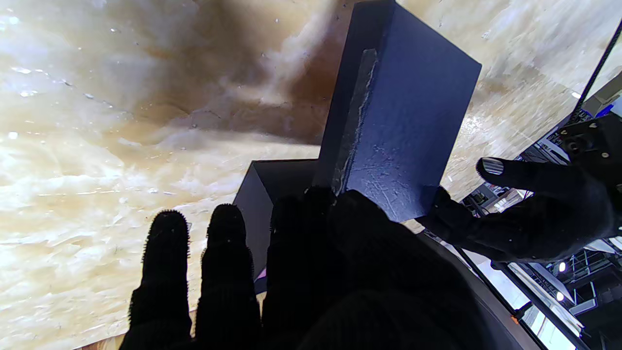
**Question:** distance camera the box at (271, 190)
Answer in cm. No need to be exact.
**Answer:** approximately 22 centimetres

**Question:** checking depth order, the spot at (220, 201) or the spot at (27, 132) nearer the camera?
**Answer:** the spot at (27, 132)

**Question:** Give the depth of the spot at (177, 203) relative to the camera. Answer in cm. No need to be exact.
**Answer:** approximately 23 centimetres

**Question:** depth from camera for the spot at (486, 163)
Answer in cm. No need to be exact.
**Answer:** approximately 21 centimetres

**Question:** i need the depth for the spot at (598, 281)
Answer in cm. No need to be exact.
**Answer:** approximately 288 centimetres

